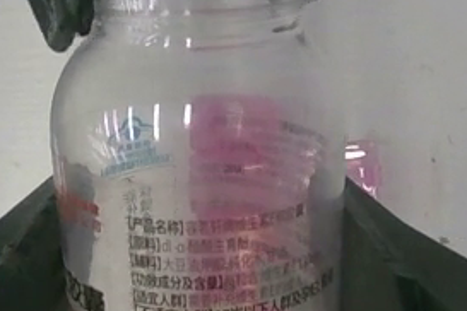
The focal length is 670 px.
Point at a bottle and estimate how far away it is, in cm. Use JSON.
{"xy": [197, 142], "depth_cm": 9.3}
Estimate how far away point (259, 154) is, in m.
0.10
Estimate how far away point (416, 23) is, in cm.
31.2
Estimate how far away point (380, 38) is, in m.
0.31
